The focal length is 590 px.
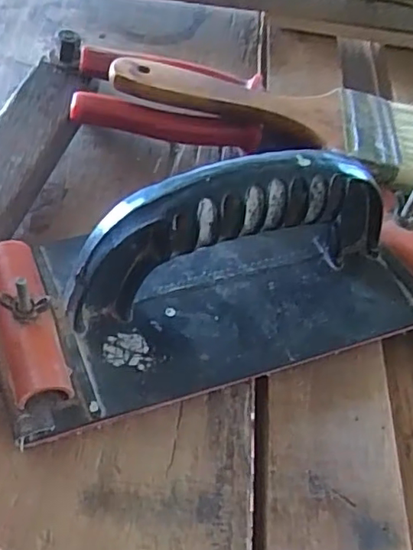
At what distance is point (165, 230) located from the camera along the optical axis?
0.724ft

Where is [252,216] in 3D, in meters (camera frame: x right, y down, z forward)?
(0.018, -0.023, 0.240)

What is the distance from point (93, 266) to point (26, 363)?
4.6 centimetres

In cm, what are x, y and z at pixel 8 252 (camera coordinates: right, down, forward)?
(-8.7, -1.0, 25.5)

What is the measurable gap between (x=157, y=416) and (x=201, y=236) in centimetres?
7.5

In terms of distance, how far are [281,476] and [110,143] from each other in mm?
217

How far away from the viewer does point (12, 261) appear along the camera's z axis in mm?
255

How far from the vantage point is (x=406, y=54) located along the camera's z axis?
47.1 cm

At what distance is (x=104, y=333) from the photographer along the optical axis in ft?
0.810

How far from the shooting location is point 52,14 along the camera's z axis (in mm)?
466

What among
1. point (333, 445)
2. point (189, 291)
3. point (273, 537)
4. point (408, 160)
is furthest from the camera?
point (408, 160)

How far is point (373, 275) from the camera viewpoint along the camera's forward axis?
29.3cm

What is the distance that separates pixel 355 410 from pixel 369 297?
57mm

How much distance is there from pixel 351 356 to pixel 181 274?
8.6cm

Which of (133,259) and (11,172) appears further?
(11,172)

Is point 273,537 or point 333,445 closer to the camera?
point 273,537

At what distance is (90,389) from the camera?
228mm

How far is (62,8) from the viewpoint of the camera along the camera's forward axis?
0.467 metres

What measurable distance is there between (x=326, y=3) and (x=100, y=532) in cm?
40.3

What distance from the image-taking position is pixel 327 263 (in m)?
0.291

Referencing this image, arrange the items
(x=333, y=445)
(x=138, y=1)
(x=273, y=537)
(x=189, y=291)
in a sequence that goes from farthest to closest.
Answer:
1. (x=138, y=1)
2. (x=189, y=291)
3. (x=333, y=445)
4. (x=273, y=537)

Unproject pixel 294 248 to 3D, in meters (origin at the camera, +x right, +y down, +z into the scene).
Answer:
(0.043, -0.012, 0.295)
